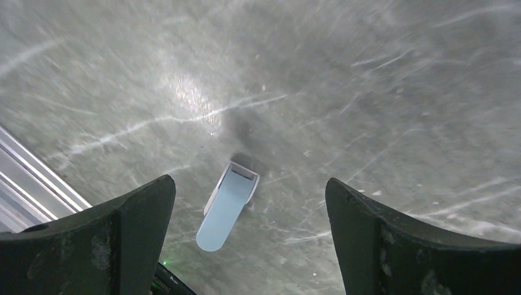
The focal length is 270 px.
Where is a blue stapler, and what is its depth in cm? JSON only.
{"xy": [232, 193], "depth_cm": 19.4}
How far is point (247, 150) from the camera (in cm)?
21.4
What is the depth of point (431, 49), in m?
0.177
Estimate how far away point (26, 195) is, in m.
0.249
